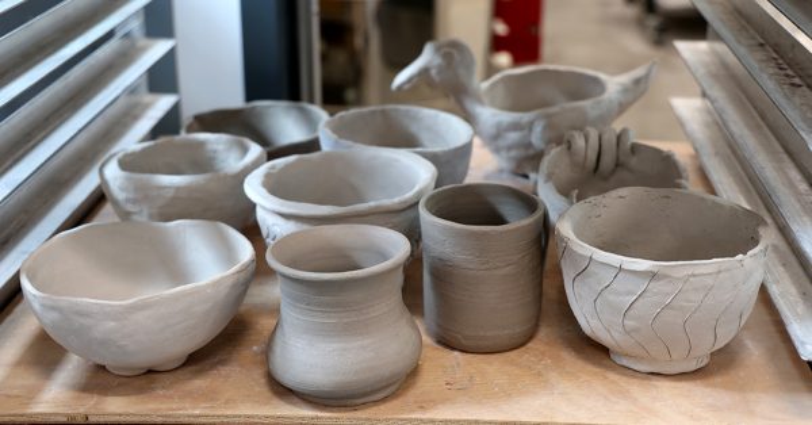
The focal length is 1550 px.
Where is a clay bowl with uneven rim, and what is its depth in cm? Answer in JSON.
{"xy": [137, 288], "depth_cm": 102.0}
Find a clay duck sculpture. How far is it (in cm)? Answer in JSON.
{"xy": [524, 99], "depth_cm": 127.3}
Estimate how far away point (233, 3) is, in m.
1.324
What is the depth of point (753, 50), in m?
1.075
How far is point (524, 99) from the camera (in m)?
1.273
